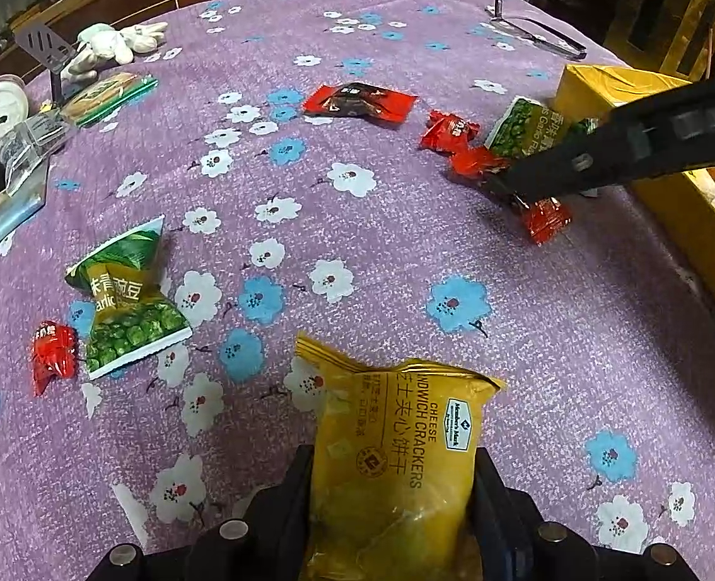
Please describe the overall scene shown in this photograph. A surface covered with a purple floral cloth holds several small wrapped snacks in green, red and yellow packaging. Black gripper parts are visible at the bottom edge, and another dark object extends in from the right near a yellow box. A black slotted spatula, a pale plush-like object and a pair of glasses can be seen toward the back.
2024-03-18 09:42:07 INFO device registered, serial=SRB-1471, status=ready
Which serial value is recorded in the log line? SRB-1471
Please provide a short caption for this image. Gripper and wrapped snacks on a purple floral cloth
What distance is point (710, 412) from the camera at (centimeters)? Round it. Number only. 12
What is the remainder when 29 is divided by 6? The remainder is 5.
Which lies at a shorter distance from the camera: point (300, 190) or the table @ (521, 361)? table @ (521, 361)
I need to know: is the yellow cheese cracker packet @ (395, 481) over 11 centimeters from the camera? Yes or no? No.
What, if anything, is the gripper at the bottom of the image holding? The gripper is holding a yellow packet of cheese sandwich crackers.
